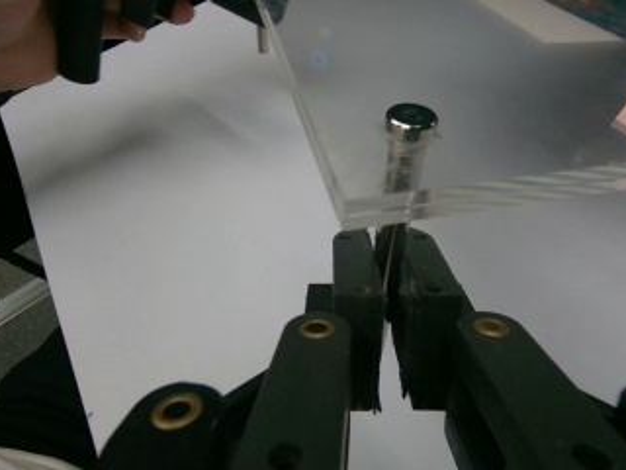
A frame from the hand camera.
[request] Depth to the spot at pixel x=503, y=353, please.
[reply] 0.060 m.
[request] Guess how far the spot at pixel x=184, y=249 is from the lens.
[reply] 0.220 m.
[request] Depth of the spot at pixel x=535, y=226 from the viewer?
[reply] 0.168 m.
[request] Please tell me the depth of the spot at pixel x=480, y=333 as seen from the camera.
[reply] 0.065 m.
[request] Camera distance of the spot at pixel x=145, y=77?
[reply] 0.396 m.
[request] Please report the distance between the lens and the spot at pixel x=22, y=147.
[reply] 0.362 m.
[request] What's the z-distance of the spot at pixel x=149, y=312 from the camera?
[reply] 0.198 m.
